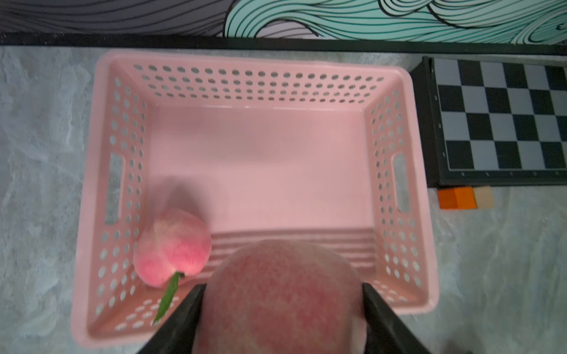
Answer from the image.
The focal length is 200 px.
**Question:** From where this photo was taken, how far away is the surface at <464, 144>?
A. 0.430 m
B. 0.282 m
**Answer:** B

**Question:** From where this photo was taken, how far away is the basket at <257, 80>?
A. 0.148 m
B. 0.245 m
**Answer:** B

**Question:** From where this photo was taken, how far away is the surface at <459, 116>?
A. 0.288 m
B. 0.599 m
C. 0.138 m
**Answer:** A

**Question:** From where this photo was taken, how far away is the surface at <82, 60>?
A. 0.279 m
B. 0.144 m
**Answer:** A

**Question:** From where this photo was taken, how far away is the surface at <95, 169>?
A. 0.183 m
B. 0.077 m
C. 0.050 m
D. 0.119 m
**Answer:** A

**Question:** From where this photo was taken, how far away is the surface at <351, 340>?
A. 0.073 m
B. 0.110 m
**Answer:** A

